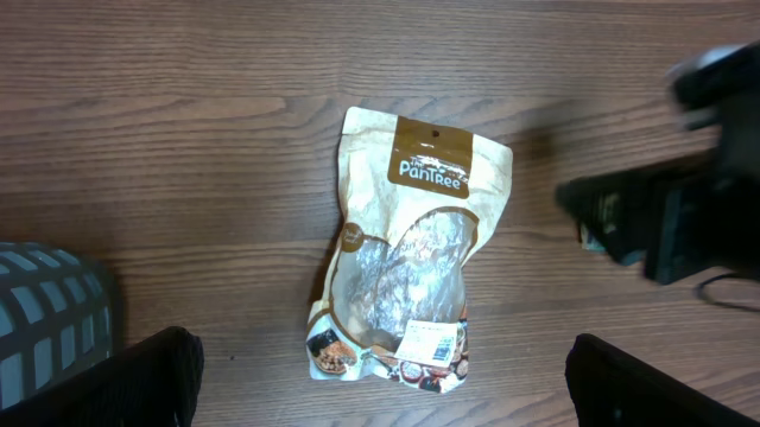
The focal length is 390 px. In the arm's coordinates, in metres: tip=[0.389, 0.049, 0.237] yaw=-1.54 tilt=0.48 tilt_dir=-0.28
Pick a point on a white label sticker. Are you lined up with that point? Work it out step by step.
White label sticker: pixel (429, 343)
Spot straight below the gripper: (339, 255)
Error right in the picture ≈ 0.073 m
Error up in the picture ≈ -0.071 m
Picture right, in the arm's axes = (cos(yaw), sin(yaw)) = (cos(-1.54), sin(-1.54)) = (0.031, -1.000)
Picture up, in the arm's axes = (-sin(yaw), cos(yaw)) = (1.000, 0.031)
Move = error right * picture right + error up * picture up = 0.073 * (0.031, -1.000) + (-0.071) * (1.000, 0.031) = (-0.069, -0.075) m
Target = tip + move = (0.389, 0.049) + (-0.069, -0.075) = (0.320, -0.026) m
Distance to move = sqrt((-0.069)^2 + (-0.075)^2) = 0.102 m
Lined up (within 0.02 m)? 0.102 >= 0.02, so no
